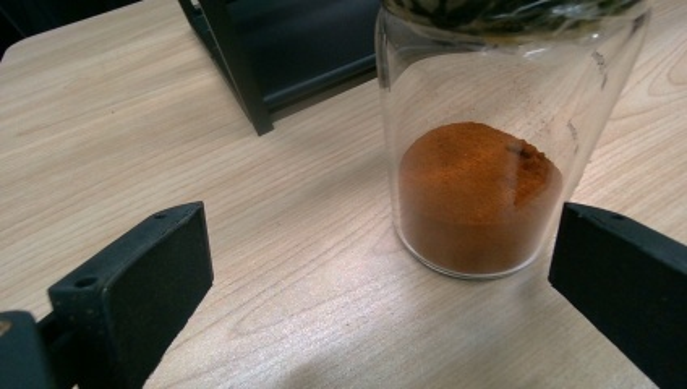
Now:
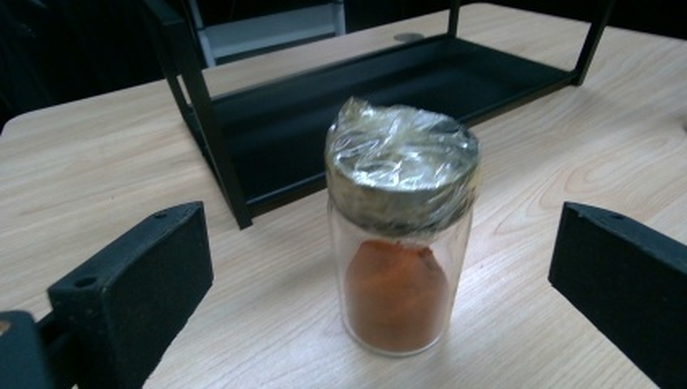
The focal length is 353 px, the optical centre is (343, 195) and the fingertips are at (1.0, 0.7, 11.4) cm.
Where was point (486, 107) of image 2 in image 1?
out of view
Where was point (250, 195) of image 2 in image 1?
[269, 89]
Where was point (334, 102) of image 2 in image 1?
out of view
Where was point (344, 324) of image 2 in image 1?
[399, 239]
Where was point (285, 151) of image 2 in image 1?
[312, 43]
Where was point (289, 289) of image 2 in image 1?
[322, 199]
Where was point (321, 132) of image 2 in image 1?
[357, 18]
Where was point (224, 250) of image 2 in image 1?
[240, 159]
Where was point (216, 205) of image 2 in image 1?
[229, 111]
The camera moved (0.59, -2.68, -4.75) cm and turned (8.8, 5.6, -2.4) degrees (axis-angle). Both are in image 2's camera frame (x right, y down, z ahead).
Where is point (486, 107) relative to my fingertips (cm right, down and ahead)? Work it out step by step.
In image 1: out of view, so can't triangulate
Estimated depth ≈ 31.9 cm
Right of the camera ≈ 13.1 cm
Down from the camera ≈ -8.0 cm
From the fingertips = (right, down, depth) - fingertips = (13.1, -8.0, 31.9) - (1.0, 0.7, 11.4) = (12.1, -8.7, 20.5) cm
Between the fingers? no
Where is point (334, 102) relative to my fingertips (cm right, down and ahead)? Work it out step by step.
In image 1: out of view, so can't triangulate
Estimated depth ≈ 34.1 cm
Right of the camera = (x - centre x) · depth / focal length = (334 - 343) · 34.1 / 353 = -0.9 cm
Down from the camera = (y - centre y) · depth / focal length = (102 - 195) · 34.1 / 353 = -9.0 cm
From the fingertips = (right, down, depth) - fingertips = (-0.9, -9.0, 34.1) - (1.0, 0.7, 11.4) = (-1.9, -9.7, 22.7) cm
Between the fingers? no
